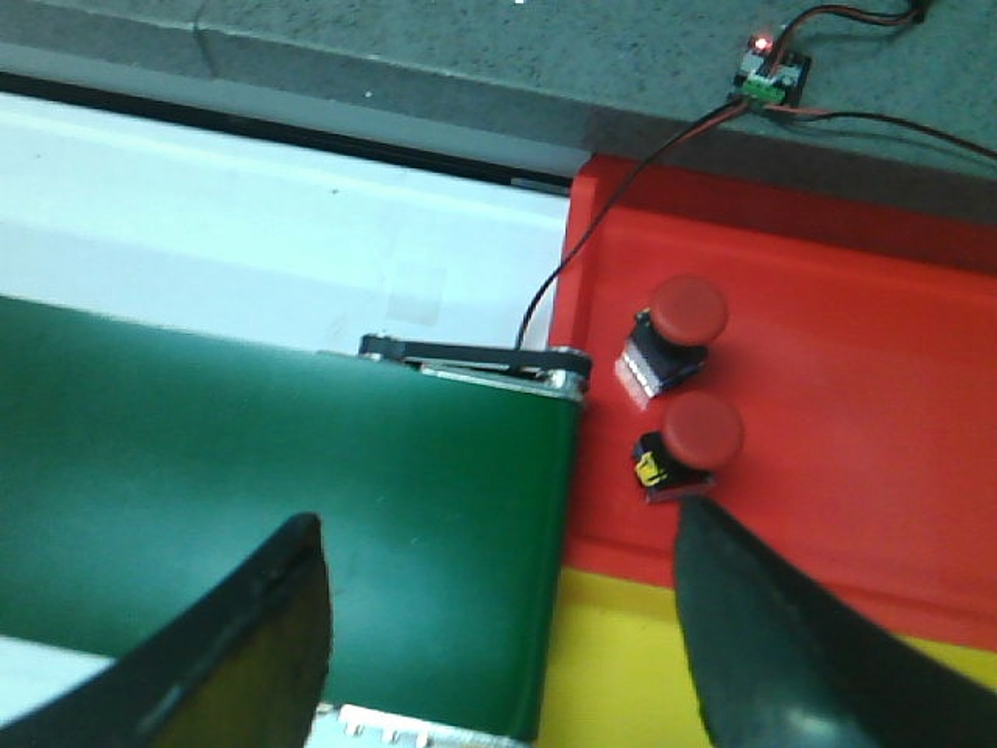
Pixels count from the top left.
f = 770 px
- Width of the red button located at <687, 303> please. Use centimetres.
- About 3.6 cm
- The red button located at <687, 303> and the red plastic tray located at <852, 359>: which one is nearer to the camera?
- The red button
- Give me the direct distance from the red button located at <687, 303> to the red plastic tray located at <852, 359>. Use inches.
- About 5.5 in
